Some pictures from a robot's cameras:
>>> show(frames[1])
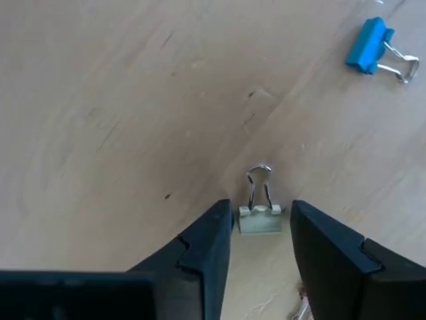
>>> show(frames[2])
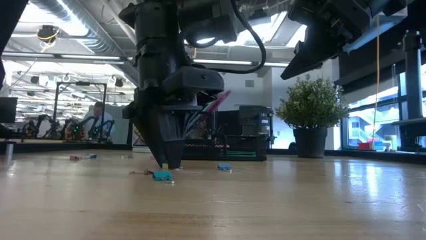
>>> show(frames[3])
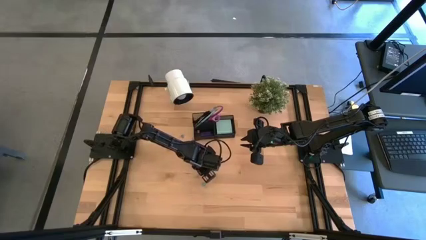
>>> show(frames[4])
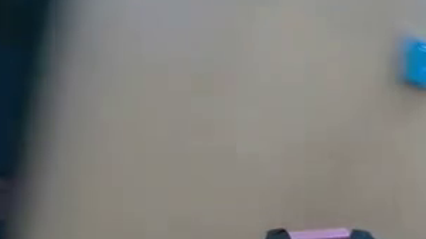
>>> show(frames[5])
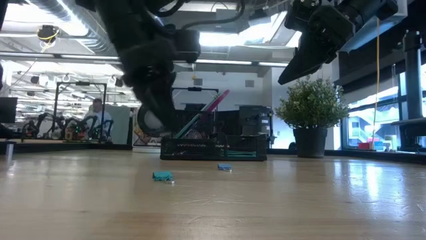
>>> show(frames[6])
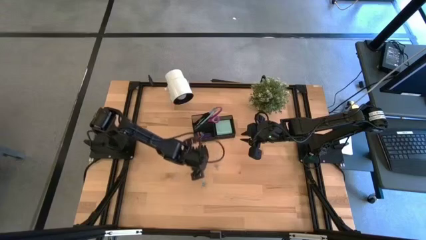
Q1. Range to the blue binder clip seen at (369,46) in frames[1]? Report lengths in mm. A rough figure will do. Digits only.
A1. 81

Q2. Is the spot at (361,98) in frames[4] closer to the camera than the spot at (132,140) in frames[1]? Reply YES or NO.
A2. NO.

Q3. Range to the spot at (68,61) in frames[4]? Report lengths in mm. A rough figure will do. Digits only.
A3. 181

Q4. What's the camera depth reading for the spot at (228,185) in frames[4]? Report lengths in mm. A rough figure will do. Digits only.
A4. 160

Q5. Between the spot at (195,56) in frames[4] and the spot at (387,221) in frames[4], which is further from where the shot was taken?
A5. spot at (195,56) in frames[4]

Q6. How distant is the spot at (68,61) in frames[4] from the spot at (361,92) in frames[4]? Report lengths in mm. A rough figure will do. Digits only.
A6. 108

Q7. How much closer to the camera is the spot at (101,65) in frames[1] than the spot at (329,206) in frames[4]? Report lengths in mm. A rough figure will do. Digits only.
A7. 68

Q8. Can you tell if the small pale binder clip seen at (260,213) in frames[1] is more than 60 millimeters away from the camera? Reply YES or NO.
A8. YES.

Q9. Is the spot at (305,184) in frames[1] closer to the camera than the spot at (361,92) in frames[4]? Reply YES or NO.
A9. YES.

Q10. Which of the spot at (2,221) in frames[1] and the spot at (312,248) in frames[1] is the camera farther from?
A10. spot at (2,221) in frames[1]

